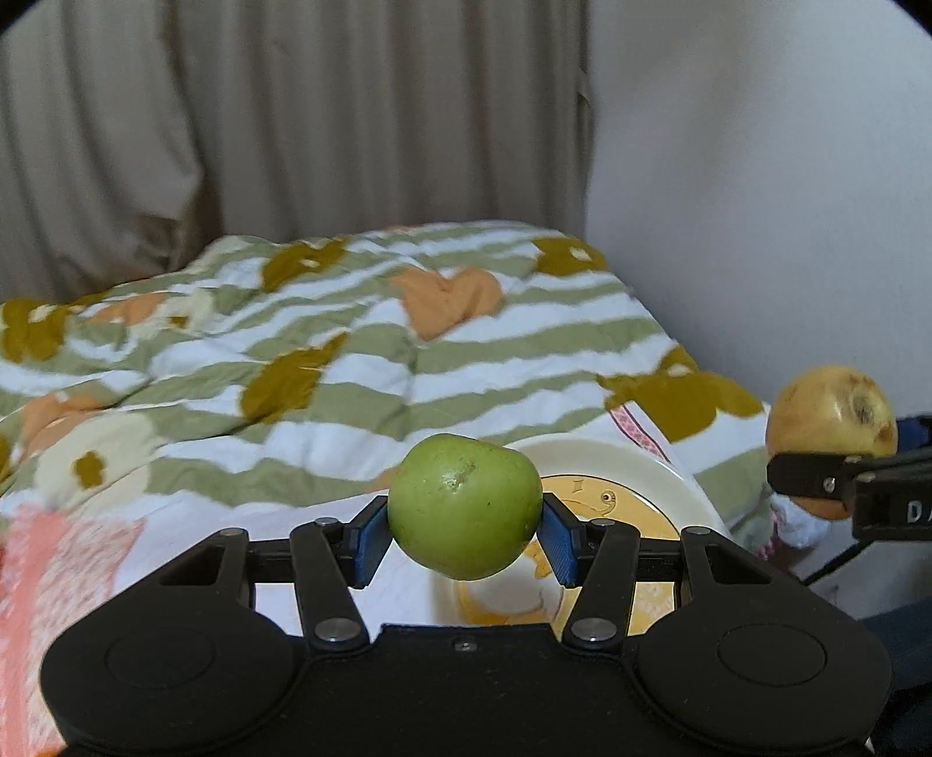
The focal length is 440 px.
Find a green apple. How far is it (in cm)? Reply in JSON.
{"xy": [464, 500], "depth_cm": 12.2}
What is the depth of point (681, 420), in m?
0.493
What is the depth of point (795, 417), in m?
0.146
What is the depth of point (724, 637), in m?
0.053
